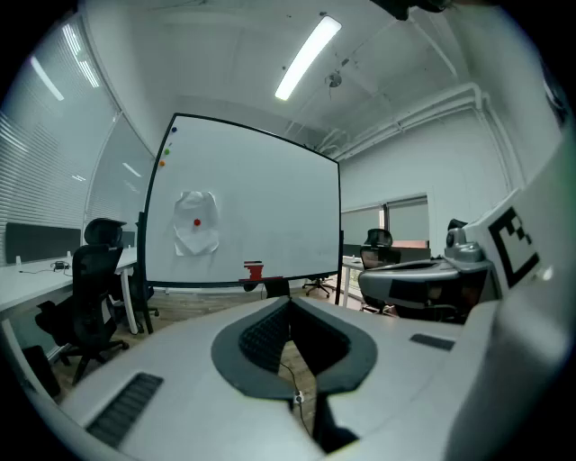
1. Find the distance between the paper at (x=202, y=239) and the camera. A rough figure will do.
0.57 metres
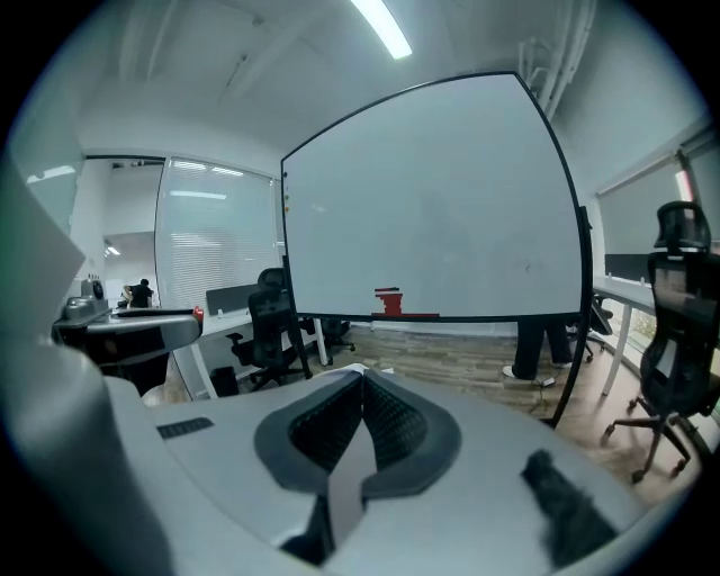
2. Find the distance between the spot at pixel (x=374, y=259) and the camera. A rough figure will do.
0.61 metres
